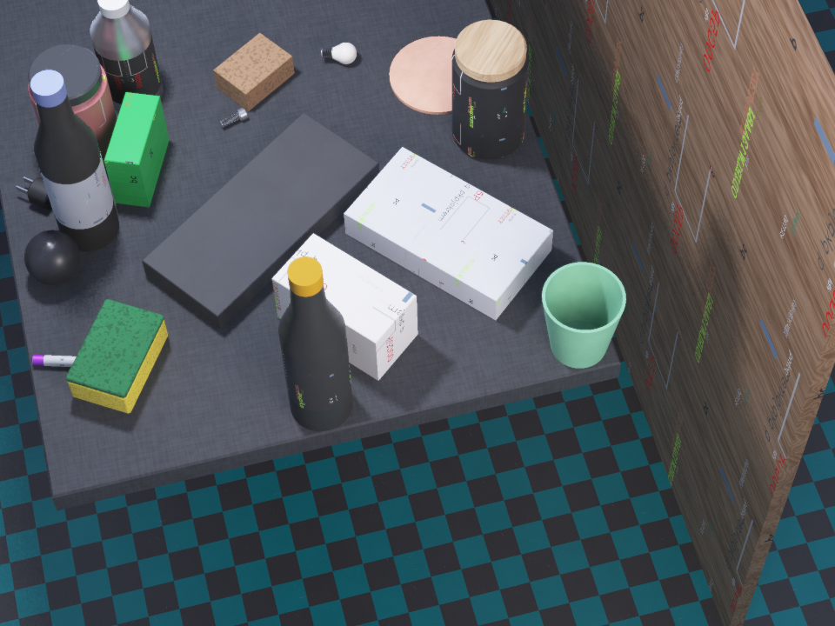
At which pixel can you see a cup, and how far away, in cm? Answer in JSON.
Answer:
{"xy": [583, 309], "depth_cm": 177.5}

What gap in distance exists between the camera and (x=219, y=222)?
183.1cm

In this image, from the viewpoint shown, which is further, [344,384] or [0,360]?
[0,360]

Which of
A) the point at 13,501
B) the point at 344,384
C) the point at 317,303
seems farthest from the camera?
the point at 13,501

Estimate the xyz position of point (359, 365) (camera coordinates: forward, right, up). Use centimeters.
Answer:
(176.0, -5.6, -5.1)

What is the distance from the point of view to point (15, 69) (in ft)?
6.47

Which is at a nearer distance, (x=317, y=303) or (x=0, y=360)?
(x=317, y=303)

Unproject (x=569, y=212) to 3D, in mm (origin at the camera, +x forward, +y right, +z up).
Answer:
(2837, 235, 156)

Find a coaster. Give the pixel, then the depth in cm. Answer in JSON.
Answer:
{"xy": [424, 75], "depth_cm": 195.3}

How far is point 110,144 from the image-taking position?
1.82 metres

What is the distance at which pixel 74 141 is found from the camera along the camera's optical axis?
67.48 inches

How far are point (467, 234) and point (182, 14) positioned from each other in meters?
0.45

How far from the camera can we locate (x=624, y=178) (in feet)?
8.05

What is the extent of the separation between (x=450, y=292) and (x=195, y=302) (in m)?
0.25

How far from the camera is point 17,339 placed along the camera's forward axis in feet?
8.96

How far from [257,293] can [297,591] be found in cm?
80.5

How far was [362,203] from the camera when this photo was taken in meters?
1.83

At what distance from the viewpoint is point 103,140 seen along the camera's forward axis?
6.105 ft

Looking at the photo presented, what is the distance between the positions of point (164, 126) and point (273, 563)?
33.12 inches
